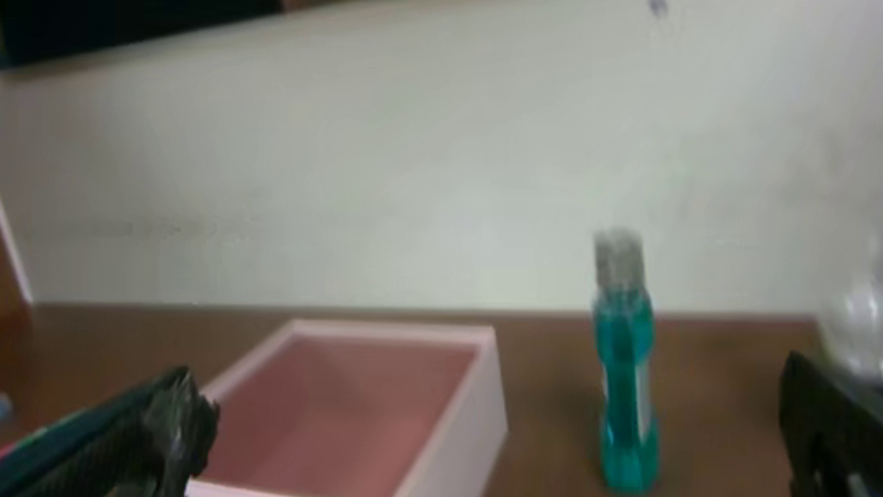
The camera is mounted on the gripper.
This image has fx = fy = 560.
Operator: The blue mouthwash bottle at [623, 308], relative to the gripper: left side or right side?
Robot: right
